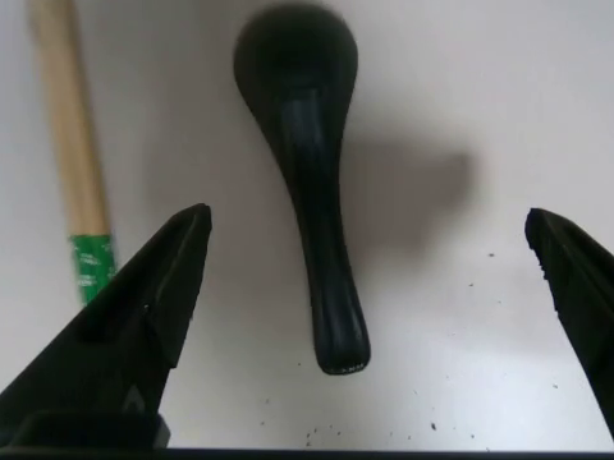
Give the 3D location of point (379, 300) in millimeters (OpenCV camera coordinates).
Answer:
(32, 31, 184)

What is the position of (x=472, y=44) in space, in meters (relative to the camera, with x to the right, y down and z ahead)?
(0.067, -0.076, 0.164)

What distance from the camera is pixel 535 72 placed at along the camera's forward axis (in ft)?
0.54

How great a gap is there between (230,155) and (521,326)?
0.15 meters

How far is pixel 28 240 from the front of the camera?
0.605ft

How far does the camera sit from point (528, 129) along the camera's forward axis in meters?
0.17

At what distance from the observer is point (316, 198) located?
0.16 m

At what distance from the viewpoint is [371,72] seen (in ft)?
0.55

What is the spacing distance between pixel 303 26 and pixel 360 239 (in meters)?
0.09

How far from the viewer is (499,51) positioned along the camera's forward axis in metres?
0.16

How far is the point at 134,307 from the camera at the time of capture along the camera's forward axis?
8.6 centimetres

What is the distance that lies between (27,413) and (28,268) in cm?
14.0

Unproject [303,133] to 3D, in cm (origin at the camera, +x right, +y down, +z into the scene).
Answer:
(-0.1, -3.6, 15.5)

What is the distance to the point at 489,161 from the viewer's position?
0.17 metres

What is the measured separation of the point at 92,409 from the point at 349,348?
0.11 meters

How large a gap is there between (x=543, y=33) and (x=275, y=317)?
0.535 feet

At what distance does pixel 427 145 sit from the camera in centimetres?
17.1

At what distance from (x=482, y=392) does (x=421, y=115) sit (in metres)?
0.13
